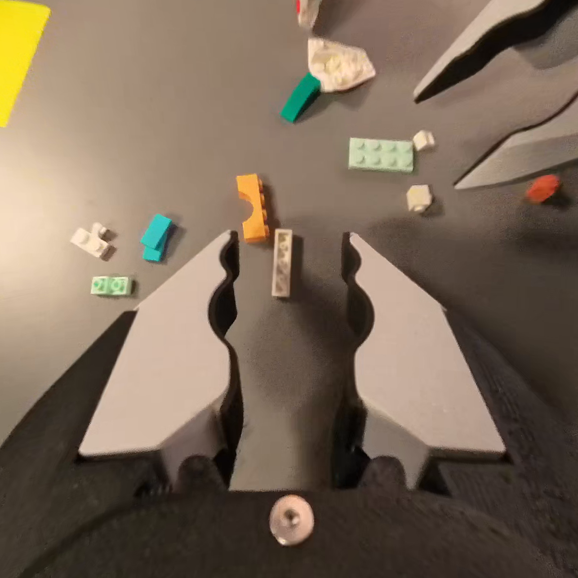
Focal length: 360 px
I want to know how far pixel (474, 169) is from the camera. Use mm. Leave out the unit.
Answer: 141
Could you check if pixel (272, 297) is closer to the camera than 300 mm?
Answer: yes
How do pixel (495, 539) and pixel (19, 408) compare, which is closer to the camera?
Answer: pixel (495, 539)
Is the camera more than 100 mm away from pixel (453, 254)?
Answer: yes
